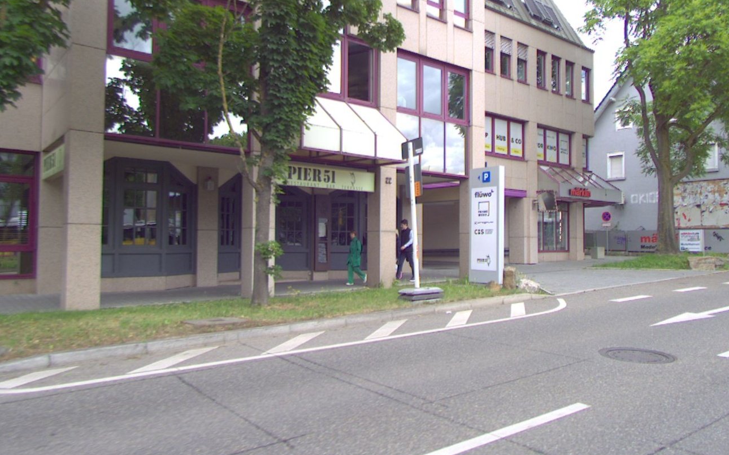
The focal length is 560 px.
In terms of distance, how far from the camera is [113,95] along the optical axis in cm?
1097

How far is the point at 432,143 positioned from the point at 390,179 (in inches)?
81.5

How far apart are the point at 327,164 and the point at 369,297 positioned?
19.4 ft

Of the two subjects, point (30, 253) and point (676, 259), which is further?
point (676, 259)

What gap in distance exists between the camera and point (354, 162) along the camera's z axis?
15.2 metres

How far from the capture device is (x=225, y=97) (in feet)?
31.4

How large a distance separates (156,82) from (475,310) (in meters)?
6.70

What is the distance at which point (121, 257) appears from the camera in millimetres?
13603

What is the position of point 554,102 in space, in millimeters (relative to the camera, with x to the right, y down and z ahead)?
(8717, -5521, 25694)

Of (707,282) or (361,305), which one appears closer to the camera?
(361,305)

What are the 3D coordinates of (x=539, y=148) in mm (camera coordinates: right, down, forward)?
(7913, -3465, 25353)

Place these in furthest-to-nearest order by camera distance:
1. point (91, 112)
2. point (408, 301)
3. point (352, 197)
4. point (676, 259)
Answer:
point (676, 259) → point (352, 197) → point (91, 112) → point (408, 301)

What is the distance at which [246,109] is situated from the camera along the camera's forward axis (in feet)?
33.3

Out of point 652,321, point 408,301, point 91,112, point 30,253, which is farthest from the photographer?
point 30,253

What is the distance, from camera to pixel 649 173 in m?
33.1

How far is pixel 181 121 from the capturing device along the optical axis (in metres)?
11.8

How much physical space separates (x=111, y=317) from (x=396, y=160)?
827 centimetres

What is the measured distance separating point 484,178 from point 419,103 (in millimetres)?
3082

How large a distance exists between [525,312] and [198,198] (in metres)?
9.39

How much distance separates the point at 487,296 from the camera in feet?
35.6

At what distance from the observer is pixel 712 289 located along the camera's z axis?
13059mm

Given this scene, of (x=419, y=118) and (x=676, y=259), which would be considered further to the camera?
(x=676, y=259)

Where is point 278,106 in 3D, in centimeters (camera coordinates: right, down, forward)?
(-151, -204, 982)
